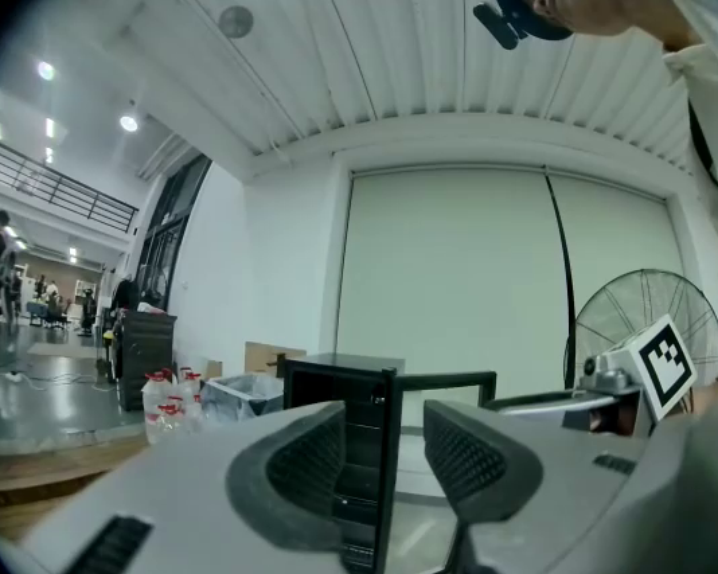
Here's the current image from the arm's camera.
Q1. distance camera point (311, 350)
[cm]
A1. Roughly 131 centimeters.

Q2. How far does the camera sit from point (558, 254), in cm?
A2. Its depth is about 106 centimeters.

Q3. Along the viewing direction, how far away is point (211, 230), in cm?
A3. About 208 centimeters.

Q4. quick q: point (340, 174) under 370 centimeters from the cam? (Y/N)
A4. Y

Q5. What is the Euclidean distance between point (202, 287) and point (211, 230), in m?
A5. Close to 0.66 meters.

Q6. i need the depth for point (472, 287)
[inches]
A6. 49 inches, roughly.

